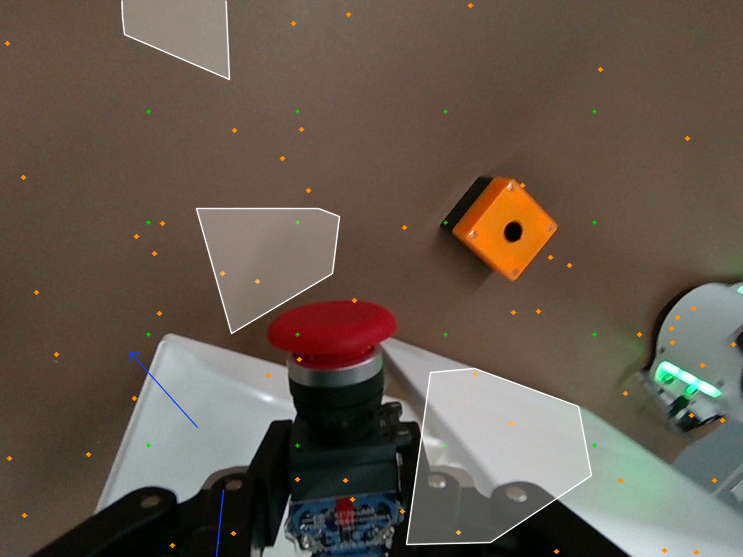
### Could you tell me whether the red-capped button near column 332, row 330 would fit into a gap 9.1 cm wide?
Yes.

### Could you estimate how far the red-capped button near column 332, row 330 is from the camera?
Approx. 12.8 cm.

